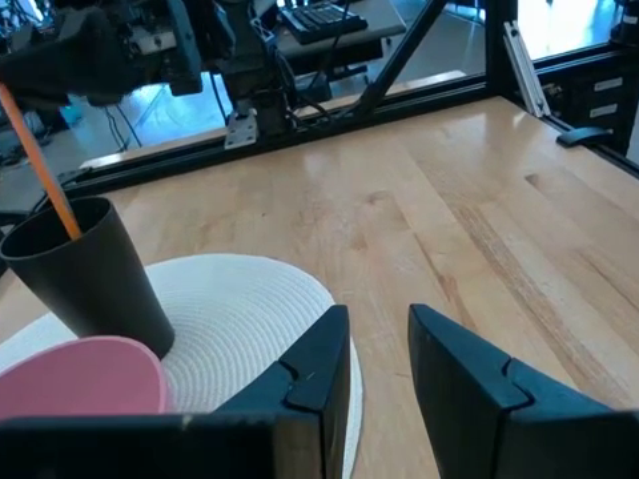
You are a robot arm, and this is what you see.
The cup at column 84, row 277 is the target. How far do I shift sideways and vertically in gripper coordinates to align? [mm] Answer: 182 mm to the left / 65 mm down
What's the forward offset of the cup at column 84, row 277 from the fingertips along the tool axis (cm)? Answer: 17.1 cm
